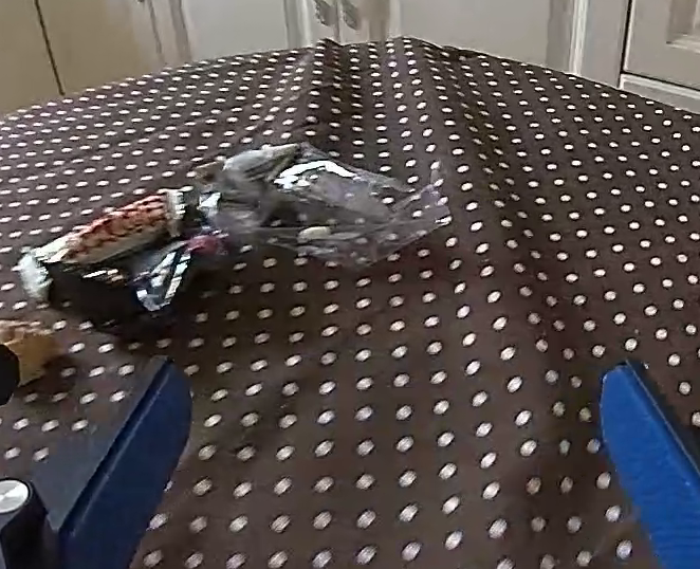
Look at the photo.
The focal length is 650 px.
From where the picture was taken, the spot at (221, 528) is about 17 cm away.
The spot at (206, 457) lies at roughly 19 cm from the camera.
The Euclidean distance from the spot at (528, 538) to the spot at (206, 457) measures 10 cm.
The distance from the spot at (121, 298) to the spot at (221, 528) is 9 cm.
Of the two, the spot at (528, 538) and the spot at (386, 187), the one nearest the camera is the spot at (528, 538).
